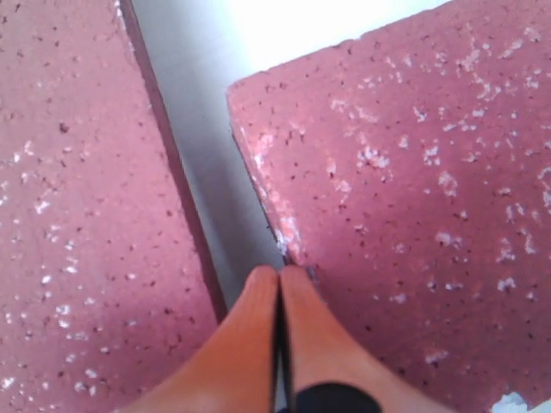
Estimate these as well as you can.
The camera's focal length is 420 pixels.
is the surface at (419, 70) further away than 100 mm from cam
Yes

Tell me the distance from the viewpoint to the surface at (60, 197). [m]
I'd say 0.117 m.

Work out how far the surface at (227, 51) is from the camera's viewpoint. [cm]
Maybe 17.7 cm.

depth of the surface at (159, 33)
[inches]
Looks like 6.9 in.

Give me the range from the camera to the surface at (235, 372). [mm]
It's about 69 mm away.

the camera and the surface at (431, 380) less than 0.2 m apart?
Yes

